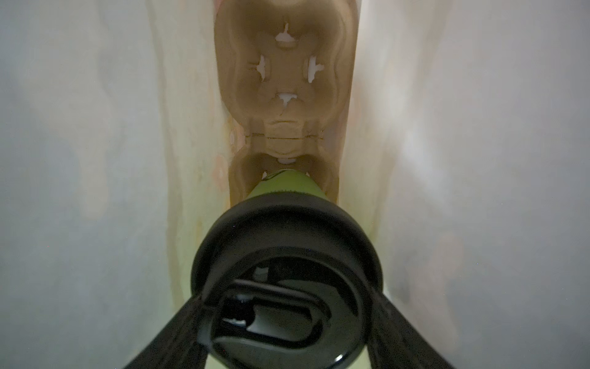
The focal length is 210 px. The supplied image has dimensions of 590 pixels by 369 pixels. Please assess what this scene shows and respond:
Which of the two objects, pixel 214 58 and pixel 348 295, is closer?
pixel 348 295

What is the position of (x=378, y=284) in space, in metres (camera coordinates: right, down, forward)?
(0.039, 0.042, 0.088)

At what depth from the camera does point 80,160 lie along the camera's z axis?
185 millimetres

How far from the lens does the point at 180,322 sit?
0.07 meters

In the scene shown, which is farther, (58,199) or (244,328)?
(58,199)

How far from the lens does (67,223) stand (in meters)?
0.18

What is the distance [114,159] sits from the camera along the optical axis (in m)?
0.19

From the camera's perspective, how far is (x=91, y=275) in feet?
0.62

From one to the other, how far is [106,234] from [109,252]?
0.052 feet

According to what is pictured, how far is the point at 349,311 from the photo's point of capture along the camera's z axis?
0.248ft

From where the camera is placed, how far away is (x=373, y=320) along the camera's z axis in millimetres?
79

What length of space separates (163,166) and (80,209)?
8.4cm

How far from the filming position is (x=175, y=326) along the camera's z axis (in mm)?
69

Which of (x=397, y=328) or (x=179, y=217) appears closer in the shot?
(x=397, y=328)

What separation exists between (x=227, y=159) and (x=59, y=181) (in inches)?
6.06

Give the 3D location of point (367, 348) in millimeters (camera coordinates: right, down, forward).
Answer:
(34, 69, 89)

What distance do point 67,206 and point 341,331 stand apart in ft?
0.80

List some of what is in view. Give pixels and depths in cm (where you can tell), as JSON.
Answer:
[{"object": "black lid", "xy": [287, 242]}, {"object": "bag", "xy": [95, 159], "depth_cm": 18.8}, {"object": "pulp carrier", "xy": [283, 73]}, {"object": "olive-green cup", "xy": [283, 187]}]
